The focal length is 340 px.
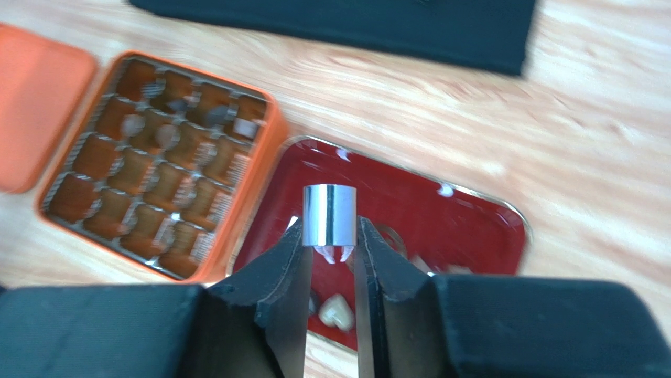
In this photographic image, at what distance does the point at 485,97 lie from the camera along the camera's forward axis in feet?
1.11

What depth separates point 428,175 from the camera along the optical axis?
0.31 m

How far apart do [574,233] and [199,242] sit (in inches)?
13.64

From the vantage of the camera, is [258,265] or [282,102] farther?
[282,102]

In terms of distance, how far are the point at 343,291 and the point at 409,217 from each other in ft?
0.30

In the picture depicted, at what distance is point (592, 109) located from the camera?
0.32 meters

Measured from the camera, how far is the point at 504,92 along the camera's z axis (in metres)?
0.34

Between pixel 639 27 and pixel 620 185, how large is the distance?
166mm

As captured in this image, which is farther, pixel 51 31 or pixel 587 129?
pixel 51 31

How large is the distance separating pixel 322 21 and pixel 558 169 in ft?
0.93

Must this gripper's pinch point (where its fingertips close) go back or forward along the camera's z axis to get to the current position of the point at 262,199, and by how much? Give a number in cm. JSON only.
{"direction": "forward", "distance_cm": 17.3}

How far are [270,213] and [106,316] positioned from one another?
0.30 metres

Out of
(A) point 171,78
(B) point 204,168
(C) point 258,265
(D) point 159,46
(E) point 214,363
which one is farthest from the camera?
(D) point 159,46

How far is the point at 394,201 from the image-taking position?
1.061 ft

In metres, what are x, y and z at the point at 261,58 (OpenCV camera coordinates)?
(-0.079, -0.146, 0.381)

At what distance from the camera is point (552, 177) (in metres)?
0.31

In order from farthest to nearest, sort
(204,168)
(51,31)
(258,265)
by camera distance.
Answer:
(51,31), (204,168), (258,265)

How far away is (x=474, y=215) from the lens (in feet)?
1.02

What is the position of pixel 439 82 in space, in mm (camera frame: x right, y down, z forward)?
(112, -108, 347)

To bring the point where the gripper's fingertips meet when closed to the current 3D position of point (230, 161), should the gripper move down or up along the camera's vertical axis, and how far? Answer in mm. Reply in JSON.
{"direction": "up", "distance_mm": 42}

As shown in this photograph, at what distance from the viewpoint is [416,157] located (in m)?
0.33

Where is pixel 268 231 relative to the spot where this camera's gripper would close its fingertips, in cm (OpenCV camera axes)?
(-6.1, 2.6, 18.3)

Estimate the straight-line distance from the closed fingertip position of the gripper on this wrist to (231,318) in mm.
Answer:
105

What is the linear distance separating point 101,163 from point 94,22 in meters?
0.21

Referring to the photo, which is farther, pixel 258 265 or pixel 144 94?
pixel 144 94

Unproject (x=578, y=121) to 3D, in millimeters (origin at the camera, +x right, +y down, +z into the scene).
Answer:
(238, -63, 321)

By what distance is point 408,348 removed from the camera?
47 millimetres
